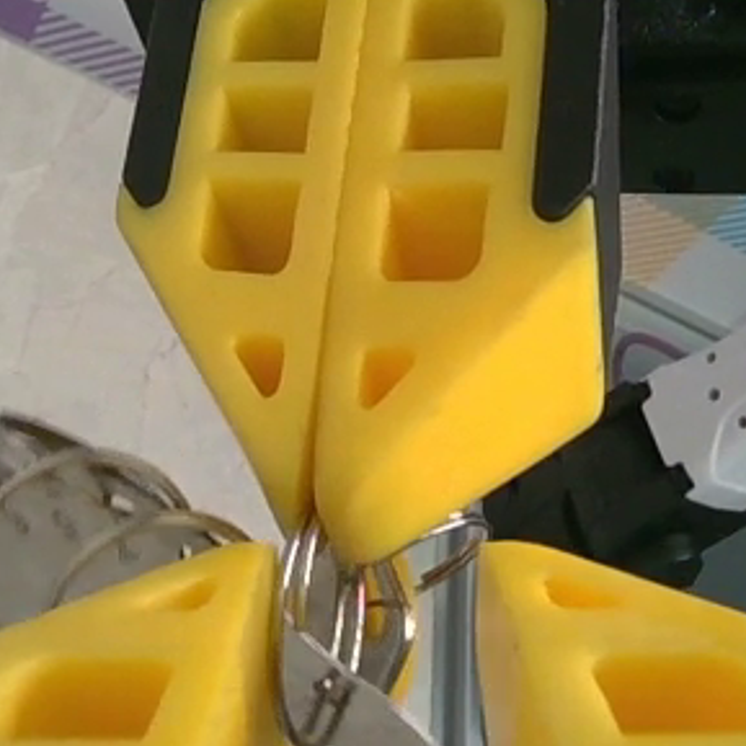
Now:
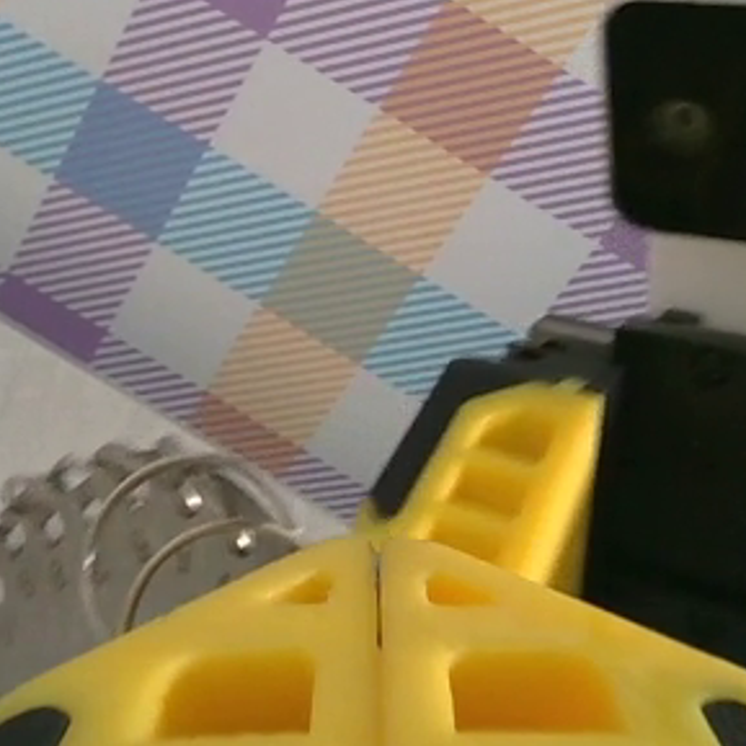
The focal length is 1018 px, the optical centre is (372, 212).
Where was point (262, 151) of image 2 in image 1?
out of view
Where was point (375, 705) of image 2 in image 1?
on the gripper
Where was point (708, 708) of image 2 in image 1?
on the gripper
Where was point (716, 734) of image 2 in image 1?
on the gripper
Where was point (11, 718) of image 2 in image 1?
on the gripper
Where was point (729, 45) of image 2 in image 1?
moved
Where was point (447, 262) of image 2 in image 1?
out of view
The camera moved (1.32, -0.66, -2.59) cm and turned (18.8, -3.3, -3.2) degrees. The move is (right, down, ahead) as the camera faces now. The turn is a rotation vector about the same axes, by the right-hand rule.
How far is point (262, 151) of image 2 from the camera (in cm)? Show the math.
Same point in image 1: out of view, so can't triangulate
Estimated depth ≈ 71.0 cm
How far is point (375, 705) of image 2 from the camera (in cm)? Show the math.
Same point in image 1: it moves with the camera, so can't triangulate
Estimated depth ≈ 6.4 cm
